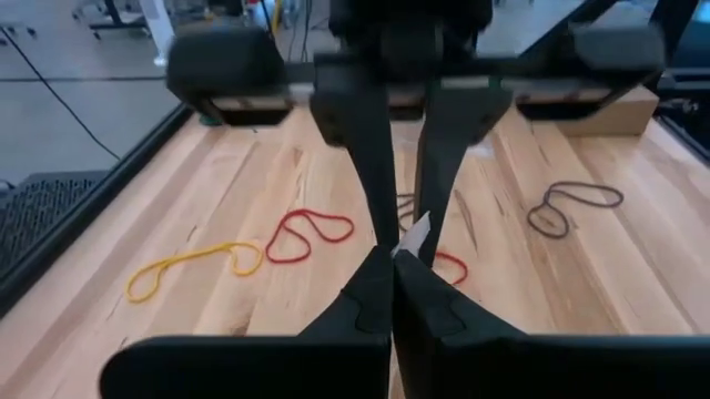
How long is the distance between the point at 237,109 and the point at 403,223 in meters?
0.252

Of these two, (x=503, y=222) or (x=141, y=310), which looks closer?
(x=141, y=310)

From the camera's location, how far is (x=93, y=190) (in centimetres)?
43.5

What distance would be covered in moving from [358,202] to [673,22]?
51.7 cm

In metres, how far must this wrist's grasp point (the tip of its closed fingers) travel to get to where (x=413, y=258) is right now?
0.015

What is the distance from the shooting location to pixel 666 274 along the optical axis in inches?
12.73

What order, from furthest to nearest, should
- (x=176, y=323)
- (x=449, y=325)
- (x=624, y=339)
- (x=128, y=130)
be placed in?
(x=128, y=130), (x=176, y=323), (x=449, y=325), (x=624, y=339)

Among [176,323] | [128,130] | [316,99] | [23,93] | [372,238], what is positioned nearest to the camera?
[316,99]

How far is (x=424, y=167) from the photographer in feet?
0.488

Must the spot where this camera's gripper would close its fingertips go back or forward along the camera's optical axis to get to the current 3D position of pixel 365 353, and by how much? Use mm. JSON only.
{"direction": "back", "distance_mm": 75}

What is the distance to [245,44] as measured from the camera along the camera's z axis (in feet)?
0.457

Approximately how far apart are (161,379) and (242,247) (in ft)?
1.169

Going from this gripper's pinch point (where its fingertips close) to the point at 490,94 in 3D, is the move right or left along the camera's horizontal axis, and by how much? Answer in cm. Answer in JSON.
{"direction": "right", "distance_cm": 4.3}

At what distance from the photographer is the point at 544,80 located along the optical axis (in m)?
0.153

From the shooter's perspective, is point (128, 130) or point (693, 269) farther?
point (128, 130)

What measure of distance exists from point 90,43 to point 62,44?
0.286 meters

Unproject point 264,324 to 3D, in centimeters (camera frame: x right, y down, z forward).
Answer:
(-8.0, 10.4, 30.6)

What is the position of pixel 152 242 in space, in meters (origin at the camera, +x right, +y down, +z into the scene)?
(-0.223, 0.043, 0.387)

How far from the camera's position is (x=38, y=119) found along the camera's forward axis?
7.734 feet

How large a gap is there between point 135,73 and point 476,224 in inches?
133.57

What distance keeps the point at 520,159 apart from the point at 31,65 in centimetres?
401.5

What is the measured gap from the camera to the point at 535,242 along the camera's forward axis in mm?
362

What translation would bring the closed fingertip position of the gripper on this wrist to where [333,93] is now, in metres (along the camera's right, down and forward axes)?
(-0.020, -0.064, 0.036)

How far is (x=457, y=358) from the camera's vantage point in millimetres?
52

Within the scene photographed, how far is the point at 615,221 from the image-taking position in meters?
0.379

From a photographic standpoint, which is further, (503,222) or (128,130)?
(128,130)

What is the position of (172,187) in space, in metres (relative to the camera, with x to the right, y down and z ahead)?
(-0.239, -0.019, 0.461)
